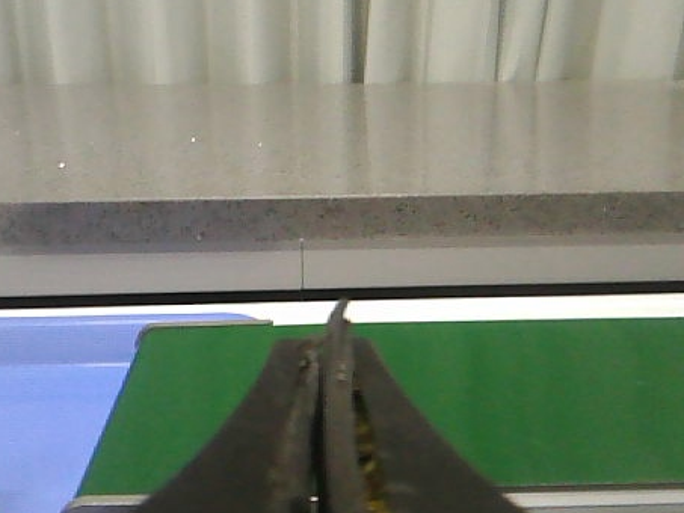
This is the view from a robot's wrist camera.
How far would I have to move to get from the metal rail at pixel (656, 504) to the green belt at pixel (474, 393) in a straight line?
About 3.7 in.
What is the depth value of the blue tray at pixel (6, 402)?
About 19.1 in.
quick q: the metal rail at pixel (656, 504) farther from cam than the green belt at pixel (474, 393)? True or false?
False.
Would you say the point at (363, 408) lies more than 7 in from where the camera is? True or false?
False.
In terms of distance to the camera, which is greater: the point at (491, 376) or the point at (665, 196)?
The point at (665, 196).
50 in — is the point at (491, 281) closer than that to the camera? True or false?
True.
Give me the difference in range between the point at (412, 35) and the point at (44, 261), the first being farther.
About 22.7 in.
